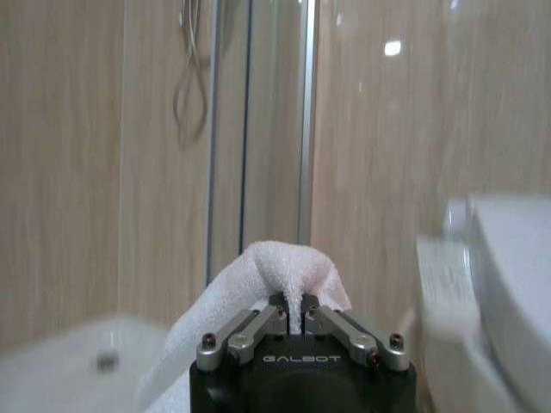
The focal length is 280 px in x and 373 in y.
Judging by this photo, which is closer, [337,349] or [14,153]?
[337,349]

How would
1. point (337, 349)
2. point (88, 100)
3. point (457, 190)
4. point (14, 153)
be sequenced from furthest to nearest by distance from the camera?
point (88, 100), point (14, 153), point (457, 190), point (337, 349)

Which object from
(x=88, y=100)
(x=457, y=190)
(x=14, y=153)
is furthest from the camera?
(x=88, y=100)

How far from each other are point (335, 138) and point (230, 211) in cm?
37.2

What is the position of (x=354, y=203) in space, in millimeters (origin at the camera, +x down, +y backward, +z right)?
(-10, -785, 220)

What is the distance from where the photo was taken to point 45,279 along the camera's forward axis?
37.62 inches

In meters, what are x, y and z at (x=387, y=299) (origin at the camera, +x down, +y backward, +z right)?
(0.182, -0.739, 0.297)

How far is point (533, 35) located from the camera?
2.136 ft

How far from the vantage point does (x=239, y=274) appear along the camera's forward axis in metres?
0.213

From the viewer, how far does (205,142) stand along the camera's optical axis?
0.955m

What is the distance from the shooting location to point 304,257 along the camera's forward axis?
20.7cm

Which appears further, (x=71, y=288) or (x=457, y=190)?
(x=71, y=288)

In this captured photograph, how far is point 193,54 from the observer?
3.311ft

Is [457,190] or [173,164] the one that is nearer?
[457,190]

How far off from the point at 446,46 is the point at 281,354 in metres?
0.816

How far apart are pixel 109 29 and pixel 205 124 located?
554 mm

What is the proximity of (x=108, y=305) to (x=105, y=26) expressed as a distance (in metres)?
0.834

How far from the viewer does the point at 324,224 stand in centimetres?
81.7

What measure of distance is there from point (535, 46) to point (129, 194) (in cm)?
126.8

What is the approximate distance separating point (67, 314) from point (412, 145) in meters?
1.230

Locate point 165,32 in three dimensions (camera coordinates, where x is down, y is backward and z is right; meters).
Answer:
(-0.499, -1.061, -0.415)

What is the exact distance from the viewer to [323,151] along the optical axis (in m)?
0.829

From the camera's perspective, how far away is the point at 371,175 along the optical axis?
0.770m
